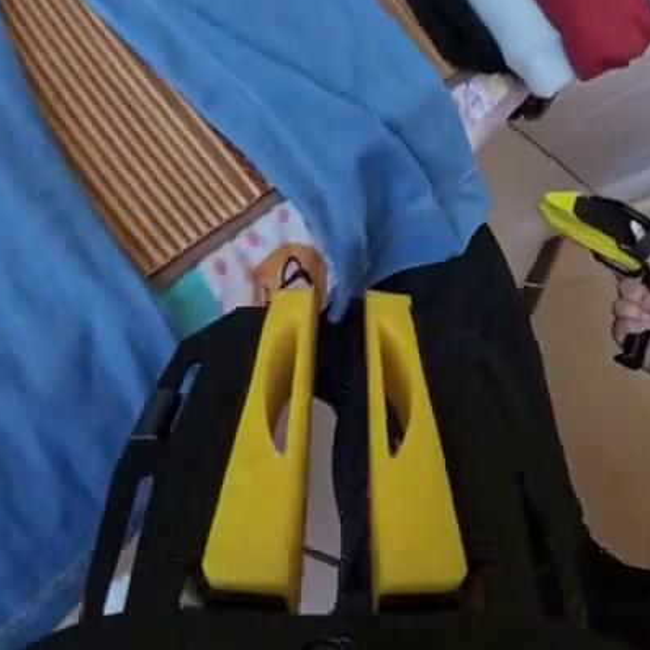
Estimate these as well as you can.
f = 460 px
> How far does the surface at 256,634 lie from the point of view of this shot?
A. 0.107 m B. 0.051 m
B
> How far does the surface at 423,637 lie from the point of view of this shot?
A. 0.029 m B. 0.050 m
B
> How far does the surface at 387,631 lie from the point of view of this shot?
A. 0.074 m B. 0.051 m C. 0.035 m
B
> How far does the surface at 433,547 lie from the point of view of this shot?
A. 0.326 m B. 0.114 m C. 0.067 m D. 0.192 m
C
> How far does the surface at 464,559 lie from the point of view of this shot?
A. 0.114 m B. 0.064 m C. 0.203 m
B
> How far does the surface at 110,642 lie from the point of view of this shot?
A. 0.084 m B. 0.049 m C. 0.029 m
B
